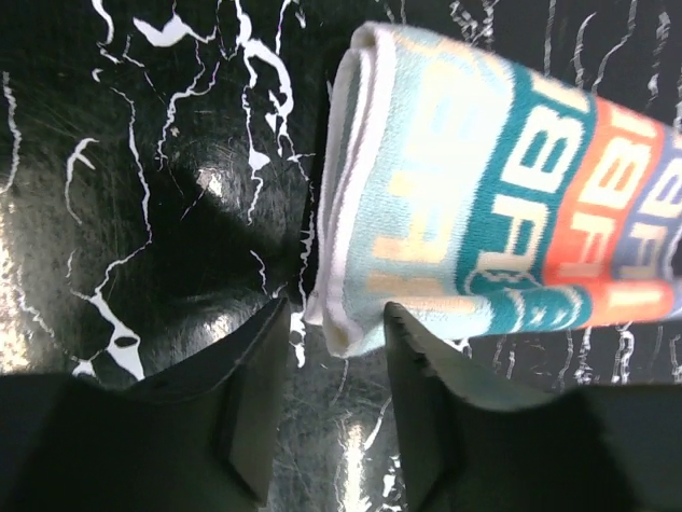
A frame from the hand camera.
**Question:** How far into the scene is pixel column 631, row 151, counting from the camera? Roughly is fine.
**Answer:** Approximately 0.22 metres.

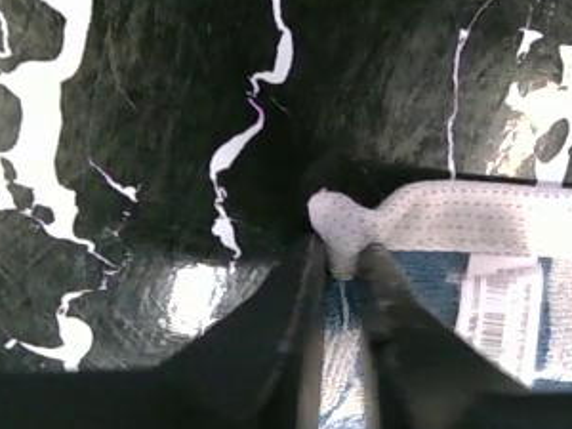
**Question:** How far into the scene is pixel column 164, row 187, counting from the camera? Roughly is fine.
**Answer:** Approximately 0.14 metres.

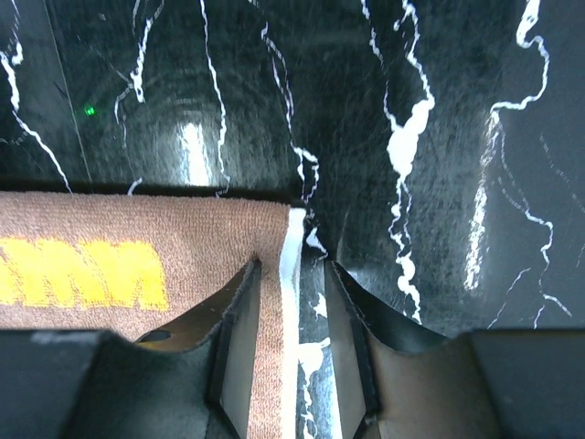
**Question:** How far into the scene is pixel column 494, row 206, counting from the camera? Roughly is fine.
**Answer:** Approximately 0.14 metres.

